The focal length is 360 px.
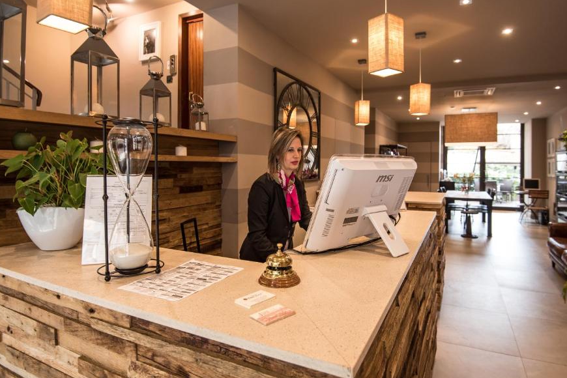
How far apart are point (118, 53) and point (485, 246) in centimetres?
682

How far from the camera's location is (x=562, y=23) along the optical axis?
4026mm

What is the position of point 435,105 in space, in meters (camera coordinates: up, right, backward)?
(2.14, 3.91, -9.24)

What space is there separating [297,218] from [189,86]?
291cm

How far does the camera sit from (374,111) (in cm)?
956

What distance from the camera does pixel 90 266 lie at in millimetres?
1237

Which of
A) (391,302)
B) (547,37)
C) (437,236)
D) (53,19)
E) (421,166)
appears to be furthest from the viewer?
(421,166)

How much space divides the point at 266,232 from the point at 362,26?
3.18 m

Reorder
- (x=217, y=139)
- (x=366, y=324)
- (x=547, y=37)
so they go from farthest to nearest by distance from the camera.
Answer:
(x=547, y=37) > (x=217, y=139) > (x=366, y=324)

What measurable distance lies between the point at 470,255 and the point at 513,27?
341 centimetres

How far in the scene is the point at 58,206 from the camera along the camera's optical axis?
137cm

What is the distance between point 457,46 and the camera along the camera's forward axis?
4802 millimetres

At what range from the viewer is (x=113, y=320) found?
975mm

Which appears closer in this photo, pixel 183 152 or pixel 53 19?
pixel 53 19

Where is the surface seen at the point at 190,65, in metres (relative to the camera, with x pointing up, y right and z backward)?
(1.47, -1.10, -4.41)

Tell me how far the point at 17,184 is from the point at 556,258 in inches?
222

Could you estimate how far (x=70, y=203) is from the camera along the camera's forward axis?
1.38 m

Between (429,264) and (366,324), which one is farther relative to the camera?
(429,264)

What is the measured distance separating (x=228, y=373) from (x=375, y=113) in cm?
948

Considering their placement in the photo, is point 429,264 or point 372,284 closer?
point 372,284

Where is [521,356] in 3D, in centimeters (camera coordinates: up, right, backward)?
(-130, 184, -271)

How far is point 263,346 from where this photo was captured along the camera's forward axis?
2.36 ft

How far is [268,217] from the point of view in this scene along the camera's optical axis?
82.6 inches
